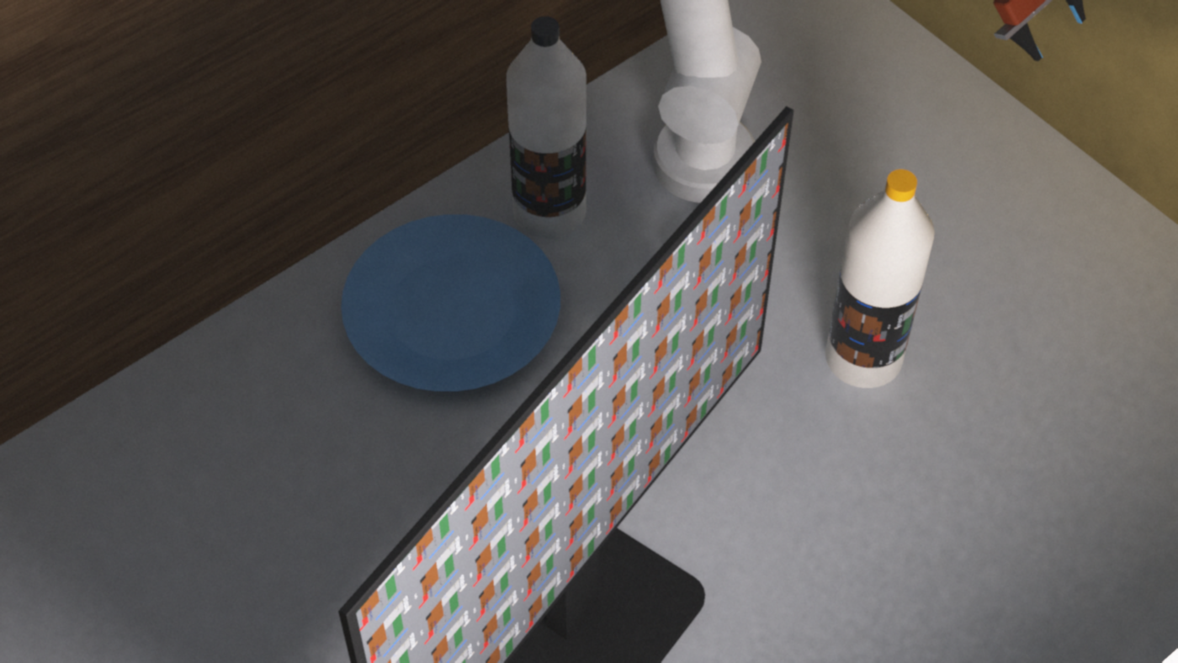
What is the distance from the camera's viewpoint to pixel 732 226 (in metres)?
1.657

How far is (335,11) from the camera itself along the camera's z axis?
2245mm

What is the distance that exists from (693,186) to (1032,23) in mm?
454

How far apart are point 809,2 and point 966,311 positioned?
1.706 ft

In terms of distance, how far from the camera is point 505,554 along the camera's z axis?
158.4 cm

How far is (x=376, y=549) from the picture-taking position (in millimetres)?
1981

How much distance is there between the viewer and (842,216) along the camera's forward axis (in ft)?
7.351

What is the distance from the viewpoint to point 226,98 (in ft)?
7.274

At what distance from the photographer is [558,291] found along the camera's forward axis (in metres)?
2.150

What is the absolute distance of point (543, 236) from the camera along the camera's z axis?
2.218 metres

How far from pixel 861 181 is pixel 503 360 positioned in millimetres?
507

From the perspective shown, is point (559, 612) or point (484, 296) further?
point (484, 296)

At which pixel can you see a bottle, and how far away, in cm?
(879, 284), 194.2 cm

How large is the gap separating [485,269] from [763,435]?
0.387 m

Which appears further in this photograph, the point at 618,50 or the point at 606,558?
the point at 618,50

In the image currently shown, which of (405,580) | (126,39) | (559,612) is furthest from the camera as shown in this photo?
(126,39)

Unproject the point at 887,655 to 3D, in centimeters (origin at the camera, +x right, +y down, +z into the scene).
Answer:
(30.5, 33.1, 191.2)

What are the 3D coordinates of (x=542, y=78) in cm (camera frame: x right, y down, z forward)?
(-5.0, -27.3, 201.6)
